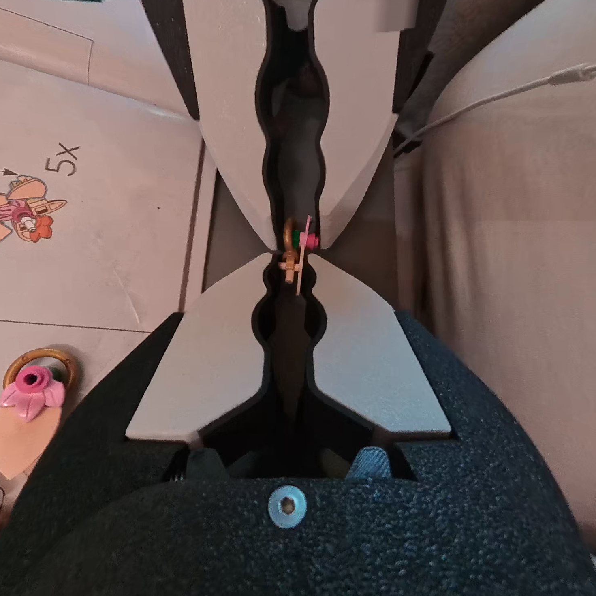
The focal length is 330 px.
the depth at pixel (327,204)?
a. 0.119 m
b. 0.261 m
a
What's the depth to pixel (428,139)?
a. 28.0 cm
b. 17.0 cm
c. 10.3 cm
b
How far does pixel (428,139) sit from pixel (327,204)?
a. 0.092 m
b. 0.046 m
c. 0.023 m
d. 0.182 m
a
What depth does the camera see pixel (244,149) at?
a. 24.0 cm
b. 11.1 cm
b
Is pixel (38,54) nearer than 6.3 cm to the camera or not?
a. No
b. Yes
a
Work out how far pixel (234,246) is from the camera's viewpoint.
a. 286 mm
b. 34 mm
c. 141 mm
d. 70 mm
c
